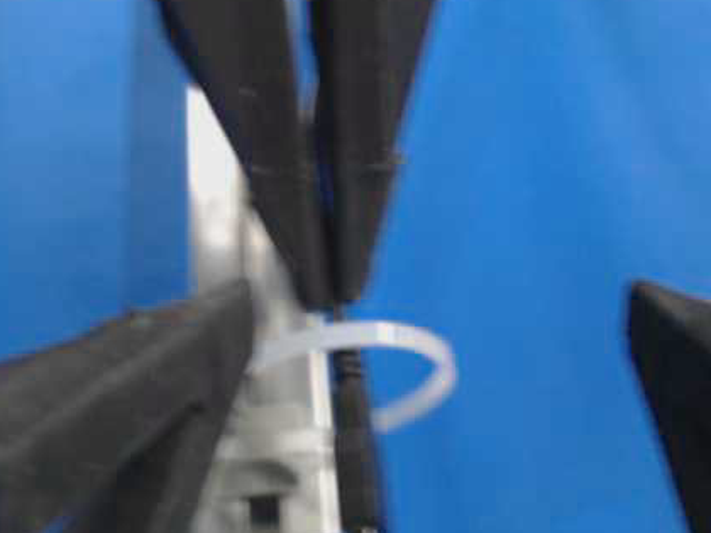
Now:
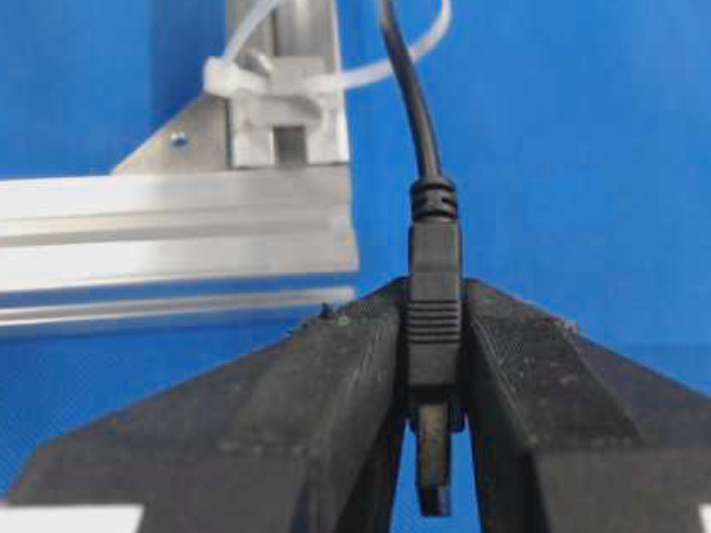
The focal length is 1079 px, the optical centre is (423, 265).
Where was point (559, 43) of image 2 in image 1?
[583, 343]
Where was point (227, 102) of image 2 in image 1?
hidden
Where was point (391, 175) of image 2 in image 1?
[391, 525]
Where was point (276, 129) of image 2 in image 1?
[249, 500]
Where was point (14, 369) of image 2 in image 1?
out of view
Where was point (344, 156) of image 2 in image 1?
out of view
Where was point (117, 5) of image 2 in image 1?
[79, 327]
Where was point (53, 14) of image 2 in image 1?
[6, 342]
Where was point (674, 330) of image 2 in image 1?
out of view
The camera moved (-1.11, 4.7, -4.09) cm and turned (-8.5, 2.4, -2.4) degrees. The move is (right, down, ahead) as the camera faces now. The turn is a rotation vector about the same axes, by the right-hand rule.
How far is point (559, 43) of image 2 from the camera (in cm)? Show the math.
Match in image 1: (583, 343)
Lens distortion: small
Corrected for the turn = (583, 343) rotated by (8.5, -2.4, 2.4) degrees = (537, 188)
Parallax in y = 188 − 43 = 145 px
Pixels from centre = 188 − 265 = -77 px
Depth = (focal length × move down − pixels from centre × move ahead) / parallax = (1079 × 4.7 − (-77) × (-4.09)) / 145 = (5071.3 − 314.93) / 145 = 4756.37 / 145 = 32.8 cm
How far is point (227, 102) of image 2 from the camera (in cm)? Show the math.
Match in image 1: hidden, so can't triangulate
Depth by eye ≈ 27.2 cm
